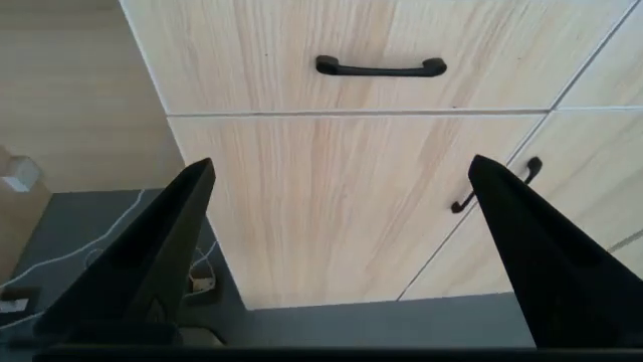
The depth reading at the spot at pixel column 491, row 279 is 93.3 centimeters.
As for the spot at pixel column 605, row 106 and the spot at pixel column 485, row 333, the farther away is the spot at pixel column 485, row 333.
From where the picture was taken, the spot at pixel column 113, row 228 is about 118.7 centimeters away.
